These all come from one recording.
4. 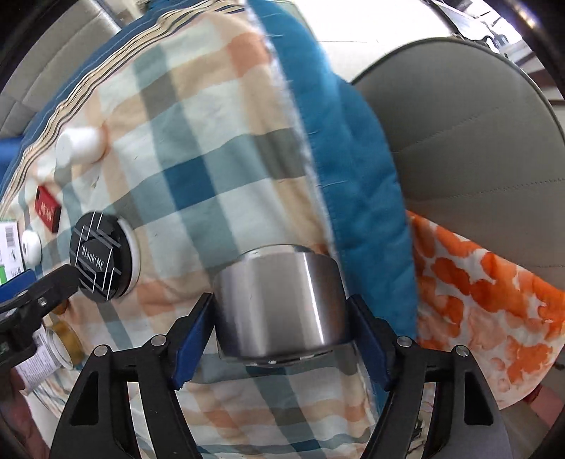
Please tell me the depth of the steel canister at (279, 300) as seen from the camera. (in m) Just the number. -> 0.089
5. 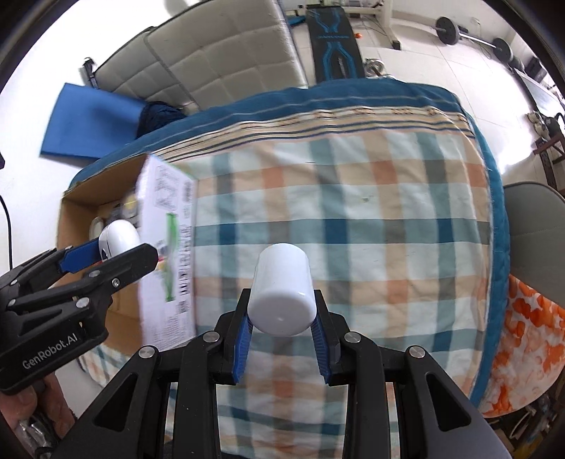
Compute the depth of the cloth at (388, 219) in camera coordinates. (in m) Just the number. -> 0.236
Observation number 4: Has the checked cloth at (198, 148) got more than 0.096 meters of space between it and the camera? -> yes
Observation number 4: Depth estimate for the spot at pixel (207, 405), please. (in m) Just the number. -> 0.191
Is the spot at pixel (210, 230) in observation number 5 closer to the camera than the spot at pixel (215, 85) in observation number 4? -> no
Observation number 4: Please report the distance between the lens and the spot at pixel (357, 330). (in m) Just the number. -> 0.096
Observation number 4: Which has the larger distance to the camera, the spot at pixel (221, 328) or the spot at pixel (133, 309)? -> spot at pixel (133, 309)
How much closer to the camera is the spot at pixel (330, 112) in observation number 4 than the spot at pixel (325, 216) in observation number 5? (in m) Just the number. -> 0.115
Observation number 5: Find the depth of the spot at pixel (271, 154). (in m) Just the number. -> 0.275
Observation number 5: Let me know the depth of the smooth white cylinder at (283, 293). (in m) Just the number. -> 0.087
